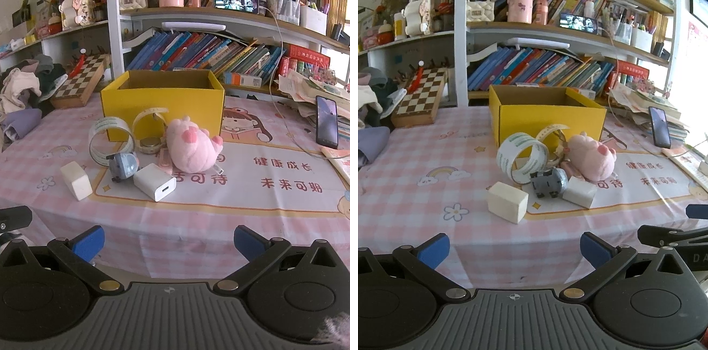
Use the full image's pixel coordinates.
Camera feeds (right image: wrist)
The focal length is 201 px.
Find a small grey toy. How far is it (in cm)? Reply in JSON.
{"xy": [549, 182], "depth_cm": 30.8}
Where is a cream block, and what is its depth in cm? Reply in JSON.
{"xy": [508, 201], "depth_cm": 27.2}
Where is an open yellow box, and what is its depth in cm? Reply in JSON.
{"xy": [549, 118], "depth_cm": 38.2}
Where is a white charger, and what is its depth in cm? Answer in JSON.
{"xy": [580, 192], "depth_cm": 31.4}
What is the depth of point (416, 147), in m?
0.456
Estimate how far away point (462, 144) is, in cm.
47.2
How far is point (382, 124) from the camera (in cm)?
50.1
